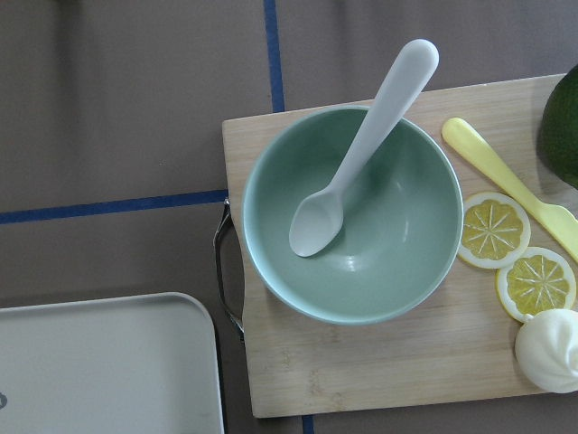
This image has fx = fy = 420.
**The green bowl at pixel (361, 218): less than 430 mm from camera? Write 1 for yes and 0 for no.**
1

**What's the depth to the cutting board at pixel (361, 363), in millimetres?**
324

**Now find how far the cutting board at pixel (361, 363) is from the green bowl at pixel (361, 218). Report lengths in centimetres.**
11.3

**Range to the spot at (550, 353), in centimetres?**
29.2

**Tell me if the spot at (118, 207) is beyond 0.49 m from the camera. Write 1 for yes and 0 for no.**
0

